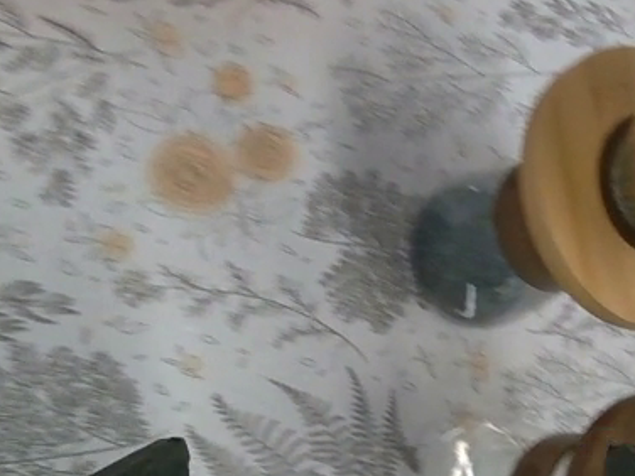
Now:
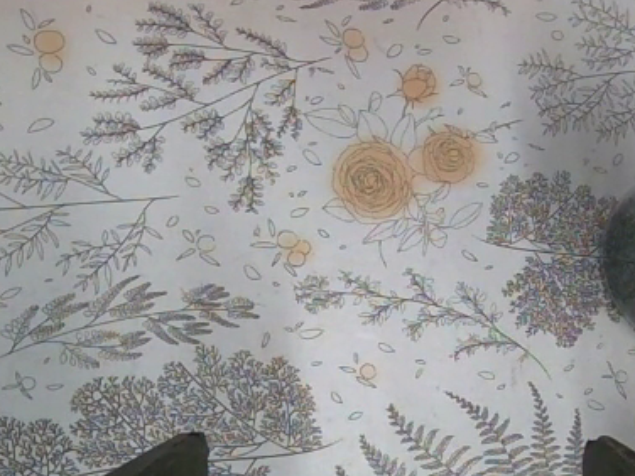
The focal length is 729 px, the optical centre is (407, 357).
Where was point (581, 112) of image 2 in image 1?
[387, 114]
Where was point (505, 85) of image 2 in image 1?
[317, 86]
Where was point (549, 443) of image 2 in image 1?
[368, 422]
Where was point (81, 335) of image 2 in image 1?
out of view
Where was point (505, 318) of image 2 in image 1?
[323, 307]
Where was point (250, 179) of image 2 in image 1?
[62, 172]
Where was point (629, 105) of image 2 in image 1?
[430, 109]
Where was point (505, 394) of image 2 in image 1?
[326, 379]
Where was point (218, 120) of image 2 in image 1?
[23, 111]
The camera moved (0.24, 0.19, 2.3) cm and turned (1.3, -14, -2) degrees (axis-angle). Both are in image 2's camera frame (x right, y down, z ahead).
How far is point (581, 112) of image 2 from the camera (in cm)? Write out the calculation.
Same point in image 1: (387, 114)
Lens distortion: small
Corrected for the turn = (387, 114) rotated by (-1.3, 14, 2) degrees = (576, 129)
Disparity in y = 129 − 112 = 17 px
Pixels from centre = 129 − 357 = -228 px
Depth = (focal length × move down − pixels from centre × move ahead) ÷ disparity = (729 × 0.19 − (-228) × 2.3) ÷ 17 = (138.51 − (-524.4)) ÷ 17 = 662.91 ÷ 17 = 39.0 cm
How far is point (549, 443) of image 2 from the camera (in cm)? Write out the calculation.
Same point in image 1: (368, 422)
Lens distortion: small
Corrected for the turn = (368, 422) rotated by (-1.3, 14, 2) degrees = (545, 442)
Disparity in x = 545 − 549 = -4 px, too small to triangulate
Depth by eye ≈ 36.0 cm
